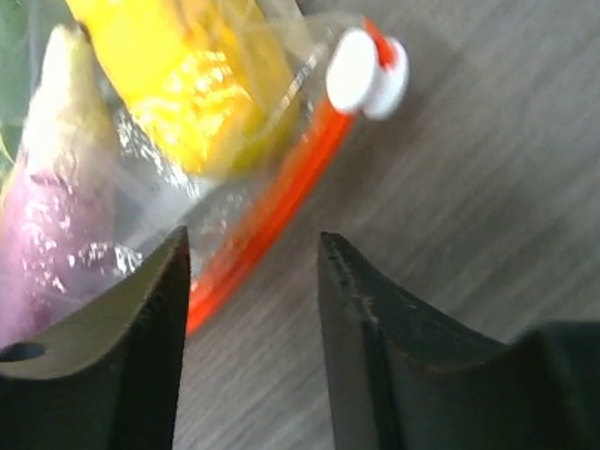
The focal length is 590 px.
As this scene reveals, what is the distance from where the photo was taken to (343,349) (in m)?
0.110

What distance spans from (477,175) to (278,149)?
4.8cm

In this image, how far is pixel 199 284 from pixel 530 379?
0.131m

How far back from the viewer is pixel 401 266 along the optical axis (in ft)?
0.504

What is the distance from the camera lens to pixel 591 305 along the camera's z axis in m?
0.129

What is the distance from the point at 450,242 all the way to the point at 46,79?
0.373 feet

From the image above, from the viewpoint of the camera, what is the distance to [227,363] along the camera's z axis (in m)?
0.194

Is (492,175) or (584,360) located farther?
(492,175)

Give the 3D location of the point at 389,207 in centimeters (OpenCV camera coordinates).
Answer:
(2.3, -0.5, 15.4)

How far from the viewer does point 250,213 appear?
152mm

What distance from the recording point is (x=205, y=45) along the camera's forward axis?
13.1 centimetres

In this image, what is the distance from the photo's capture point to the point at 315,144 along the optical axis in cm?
13.5

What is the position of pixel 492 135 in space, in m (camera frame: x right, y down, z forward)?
(0.045, -0.021, 0.137)

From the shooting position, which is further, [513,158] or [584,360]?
[513,158]

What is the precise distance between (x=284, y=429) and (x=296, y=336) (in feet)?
0.099

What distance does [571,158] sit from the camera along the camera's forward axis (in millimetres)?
127

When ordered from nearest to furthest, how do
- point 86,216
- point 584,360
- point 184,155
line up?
point 584,360, point 184,155, point 86,216
